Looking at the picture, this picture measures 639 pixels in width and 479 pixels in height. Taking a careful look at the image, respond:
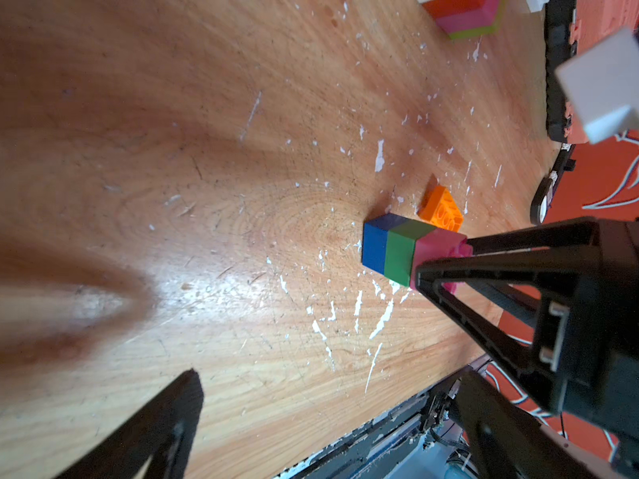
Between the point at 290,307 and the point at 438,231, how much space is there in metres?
0.102

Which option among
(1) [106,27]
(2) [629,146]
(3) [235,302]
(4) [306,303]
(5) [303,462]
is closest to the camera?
(1) [106,27]

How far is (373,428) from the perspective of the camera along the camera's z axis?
0.310 m

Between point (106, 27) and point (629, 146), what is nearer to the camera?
point (106, 27)

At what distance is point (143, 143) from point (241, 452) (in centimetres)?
17.3

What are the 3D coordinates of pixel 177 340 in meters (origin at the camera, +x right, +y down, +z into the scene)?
(-0.063, 0.042, 0.123)

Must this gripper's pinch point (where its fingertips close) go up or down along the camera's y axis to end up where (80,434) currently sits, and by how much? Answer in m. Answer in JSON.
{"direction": "down", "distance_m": 0.023}

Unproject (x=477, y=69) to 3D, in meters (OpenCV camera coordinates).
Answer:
(0.140, -0.141, 0.228)

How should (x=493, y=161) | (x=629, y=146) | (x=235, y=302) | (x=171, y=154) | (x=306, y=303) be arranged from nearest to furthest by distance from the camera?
(x=171, y=154) < (x=235, y=302) < (x=306, y=303) < (x=493, y=161) < (x=629, y=146)

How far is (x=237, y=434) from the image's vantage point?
165mm

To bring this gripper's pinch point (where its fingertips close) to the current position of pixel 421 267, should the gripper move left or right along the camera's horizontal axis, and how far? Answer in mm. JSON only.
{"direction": "right", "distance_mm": 59}

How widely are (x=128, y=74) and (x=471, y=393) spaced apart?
145 millimetres

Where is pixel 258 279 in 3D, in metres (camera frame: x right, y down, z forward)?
(-0.031, 0.019, 0.142)

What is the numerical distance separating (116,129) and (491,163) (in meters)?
0.356

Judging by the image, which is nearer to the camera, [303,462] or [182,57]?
[182,57]

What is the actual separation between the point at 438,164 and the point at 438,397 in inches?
14.41

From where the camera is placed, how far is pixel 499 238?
0.179 metres

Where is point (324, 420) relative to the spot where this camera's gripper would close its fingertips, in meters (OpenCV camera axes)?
(0.001, 0.092, 0.130)

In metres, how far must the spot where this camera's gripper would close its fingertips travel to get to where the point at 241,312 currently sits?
0.064

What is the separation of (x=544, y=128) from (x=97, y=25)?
0.565m

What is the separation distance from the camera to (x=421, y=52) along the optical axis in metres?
0.173

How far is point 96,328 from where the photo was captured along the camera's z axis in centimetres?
10.1

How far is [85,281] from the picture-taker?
9.5 cm

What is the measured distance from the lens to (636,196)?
558 mm

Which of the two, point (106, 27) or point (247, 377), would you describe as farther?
point (247, 377)

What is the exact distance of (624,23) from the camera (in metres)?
0.326

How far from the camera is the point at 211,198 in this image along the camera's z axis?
114mm
